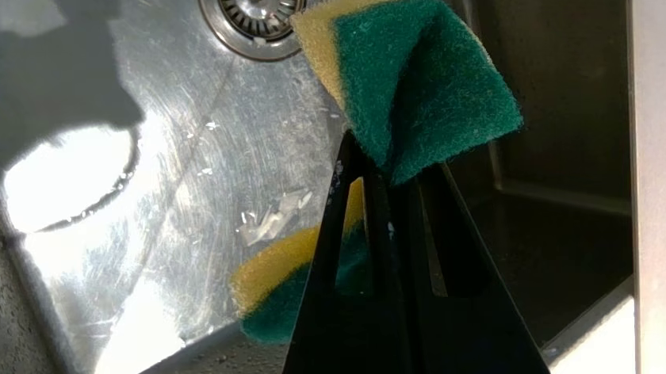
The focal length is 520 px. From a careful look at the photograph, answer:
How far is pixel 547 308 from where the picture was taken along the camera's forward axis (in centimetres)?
38.7

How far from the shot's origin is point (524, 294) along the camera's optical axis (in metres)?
0.414

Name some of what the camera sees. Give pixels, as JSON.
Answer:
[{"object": "sponge", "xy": [419, 82]}]

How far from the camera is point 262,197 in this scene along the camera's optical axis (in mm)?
455

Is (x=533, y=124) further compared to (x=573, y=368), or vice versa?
(x=533, y=124)

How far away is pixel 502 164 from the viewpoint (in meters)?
0.596

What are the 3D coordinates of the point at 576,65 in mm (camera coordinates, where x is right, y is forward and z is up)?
(238, 492, 119)

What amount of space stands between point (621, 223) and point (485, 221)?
0.420ft

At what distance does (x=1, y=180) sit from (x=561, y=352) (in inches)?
15.07

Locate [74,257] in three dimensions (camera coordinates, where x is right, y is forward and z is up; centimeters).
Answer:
(-18.5, 37.6, -5.1)

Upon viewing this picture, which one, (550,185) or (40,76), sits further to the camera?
(550,185)

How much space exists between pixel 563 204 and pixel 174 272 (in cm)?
39.5

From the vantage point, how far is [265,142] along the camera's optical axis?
454 millimetres

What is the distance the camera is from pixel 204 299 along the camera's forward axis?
435 millimetres

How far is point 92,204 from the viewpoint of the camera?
1.245ft

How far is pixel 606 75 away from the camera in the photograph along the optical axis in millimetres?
472

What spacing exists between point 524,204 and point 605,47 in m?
0.183

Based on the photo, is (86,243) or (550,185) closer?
(86,243)
